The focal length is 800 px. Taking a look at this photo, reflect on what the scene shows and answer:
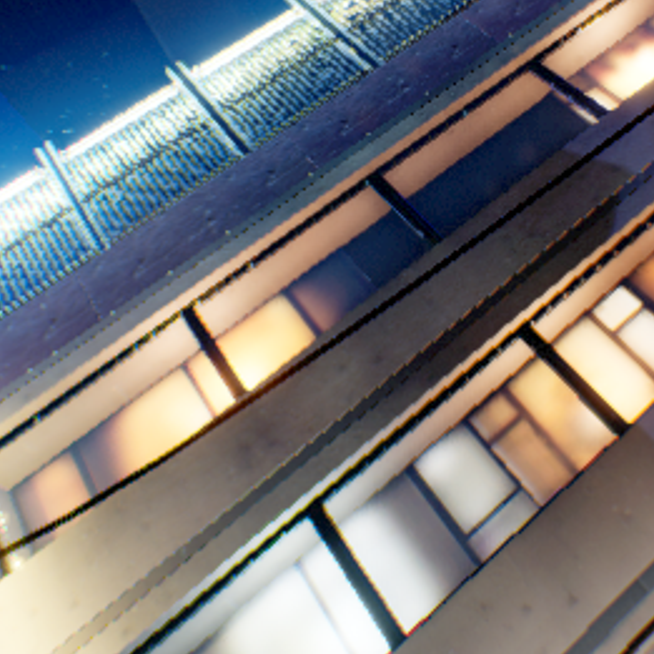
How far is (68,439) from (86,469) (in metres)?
0.48

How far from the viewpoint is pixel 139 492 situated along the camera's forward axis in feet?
30.2

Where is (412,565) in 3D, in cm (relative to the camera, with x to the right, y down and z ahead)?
(95, 236, 903)

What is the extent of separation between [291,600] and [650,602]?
3.73 m

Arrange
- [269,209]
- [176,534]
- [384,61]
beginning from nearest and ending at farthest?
[176,534] < [269,209] < [384,61]

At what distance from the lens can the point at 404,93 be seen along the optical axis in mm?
10733

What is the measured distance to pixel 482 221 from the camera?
938 cm

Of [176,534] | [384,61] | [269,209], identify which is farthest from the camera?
[384,61]

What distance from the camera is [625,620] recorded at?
23.6 ft

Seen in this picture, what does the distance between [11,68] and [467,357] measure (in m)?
18.4

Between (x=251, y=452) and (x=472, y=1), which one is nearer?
(x=251, y=452)

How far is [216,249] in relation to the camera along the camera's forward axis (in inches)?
409

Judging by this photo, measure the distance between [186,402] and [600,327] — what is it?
514cm

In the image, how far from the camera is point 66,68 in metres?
22.9

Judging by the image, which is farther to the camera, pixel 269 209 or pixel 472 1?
pixel 472 1

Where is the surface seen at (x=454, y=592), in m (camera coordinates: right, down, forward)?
(1.19, 2.27, 7.75)

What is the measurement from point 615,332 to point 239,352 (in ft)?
15.4

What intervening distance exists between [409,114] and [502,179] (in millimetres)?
1612

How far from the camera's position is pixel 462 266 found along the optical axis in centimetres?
919

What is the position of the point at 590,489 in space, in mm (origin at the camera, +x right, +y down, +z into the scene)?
(2474, 1477, 7715)

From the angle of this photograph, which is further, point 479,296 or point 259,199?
point 259,199

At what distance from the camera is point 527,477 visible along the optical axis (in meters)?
8.99

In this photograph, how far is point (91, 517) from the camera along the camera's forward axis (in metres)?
9.24
